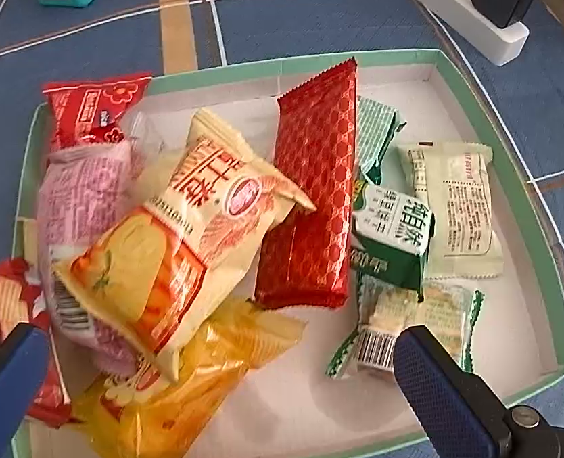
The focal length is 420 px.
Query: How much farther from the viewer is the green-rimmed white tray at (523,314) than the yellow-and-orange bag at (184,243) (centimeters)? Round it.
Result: 8 cm
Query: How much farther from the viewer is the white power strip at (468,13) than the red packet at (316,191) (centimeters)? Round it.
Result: 12 cm
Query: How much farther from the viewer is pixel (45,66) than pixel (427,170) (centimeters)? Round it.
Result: 6 cm
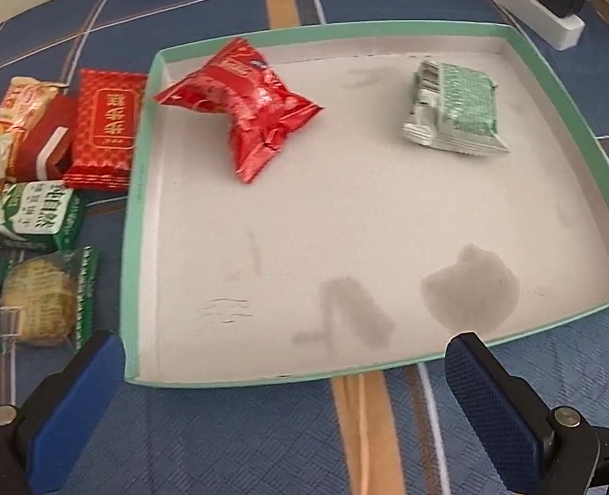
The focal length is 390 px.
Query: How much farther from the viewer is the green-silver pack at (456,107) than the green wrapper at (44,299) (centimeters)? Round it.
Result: 3 cm
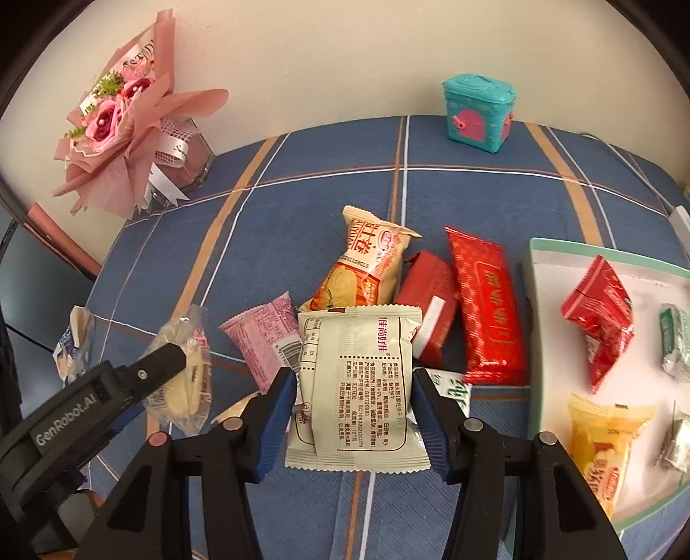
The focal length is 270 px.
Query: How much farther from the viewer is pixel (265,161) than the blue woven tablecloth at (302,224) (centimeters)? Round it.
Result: 9 cm
